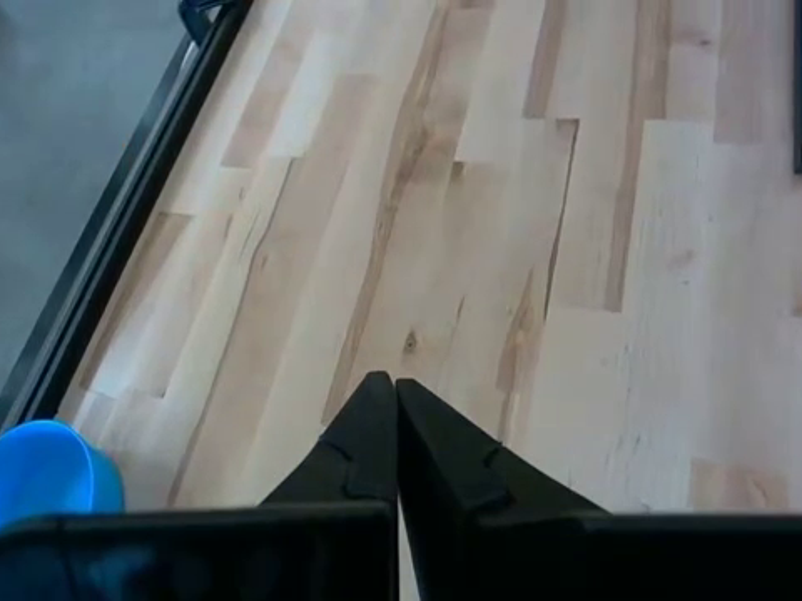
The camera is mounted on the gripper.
Prompt: how much to move the arm left or right and up or down so it lines up with the blue bowl at (39,474)
Response: Go 24.7 centimetres left and 20.4 centimetres down.

Prompt: what's the forward distance to the blue bowl at (39,474) from the fingertips along the approach axis
Response: About 24.1 centimetres along the axis.

